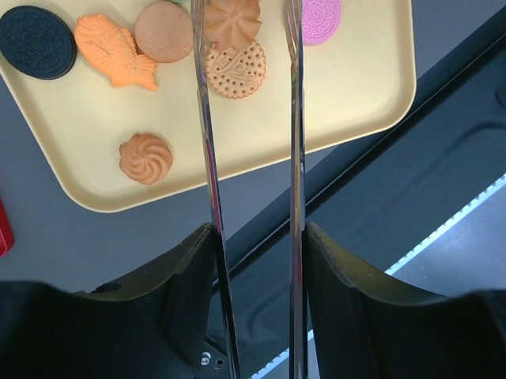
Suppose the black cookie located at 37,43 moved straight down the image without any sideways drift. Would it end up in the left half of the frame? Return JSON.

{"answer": "yes"}

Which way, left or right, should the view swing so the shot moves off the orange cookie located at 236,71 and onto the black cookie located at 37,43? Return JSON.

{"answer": "left"}

